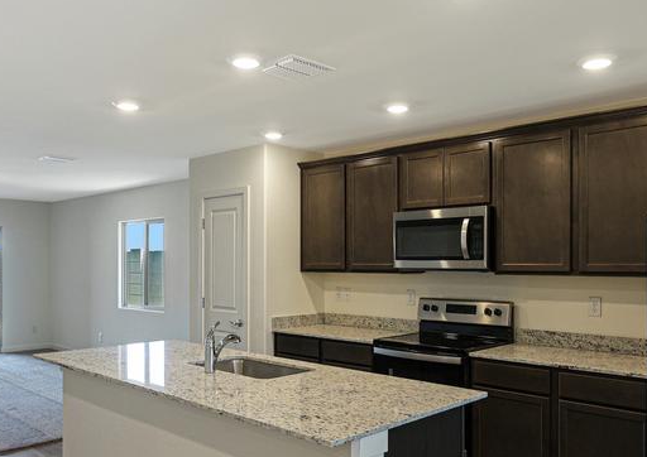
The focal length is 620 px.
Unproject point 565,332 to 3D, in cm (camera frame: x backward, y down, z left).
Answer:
(-402, 69, -158)

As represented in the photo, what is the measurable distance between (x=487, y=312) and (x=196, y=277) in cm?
272

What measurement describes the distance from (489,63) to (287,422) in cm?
205

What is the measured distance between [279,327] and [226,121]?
1766 mm

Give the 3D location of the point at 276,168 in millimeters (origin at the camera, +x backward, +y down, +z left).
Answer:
(-5232, -496, 400)

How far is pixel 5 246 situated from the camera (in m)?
9.58

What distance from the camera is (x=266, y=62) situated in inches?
123

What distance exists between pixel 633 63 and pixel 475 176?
4.25 ft

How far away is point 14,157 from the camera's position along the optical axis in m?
5.83

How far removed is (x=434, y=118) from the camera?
4317 mm

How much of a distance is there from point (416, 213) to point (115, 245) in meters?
5.43

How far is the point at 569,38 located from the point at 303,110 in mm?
1786

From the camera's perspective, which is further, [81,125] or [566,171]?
[81,125]

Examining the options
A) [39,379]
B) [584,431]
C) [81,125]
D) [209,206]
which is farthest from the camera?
[39,379]

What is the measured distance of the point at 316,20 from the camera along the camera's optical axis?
8.57ft

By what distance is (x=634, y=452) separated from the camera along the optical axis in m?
3.11

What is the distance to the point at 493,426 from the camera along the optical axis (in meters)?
3.65

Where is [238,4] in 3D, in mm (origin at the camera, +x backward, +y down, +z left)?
(-2446, -863, 331)

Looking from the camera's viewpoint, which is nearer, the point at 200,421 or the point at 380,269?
the point at 200,421

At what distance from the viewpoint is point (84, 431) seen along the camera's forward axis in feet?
11.5

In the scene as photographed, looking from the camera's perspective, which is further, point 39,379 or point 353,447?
point 39,379

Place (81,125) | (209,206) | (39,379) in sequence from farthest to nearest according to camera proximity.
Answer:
1. (39,379)
2. (209,206)
3. (81,125)

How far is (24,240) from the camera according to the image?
32.1 ft
